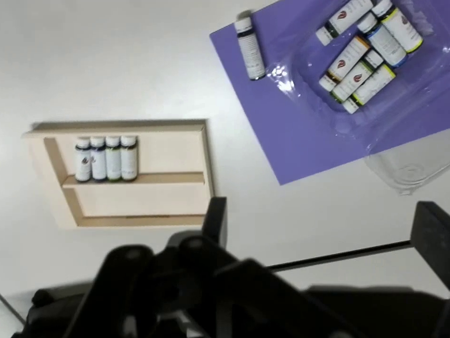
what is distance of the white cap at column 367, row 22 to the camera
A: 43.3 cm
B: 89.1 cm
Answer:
A
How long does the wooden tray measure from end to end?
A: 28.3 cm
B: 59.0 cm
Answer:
A
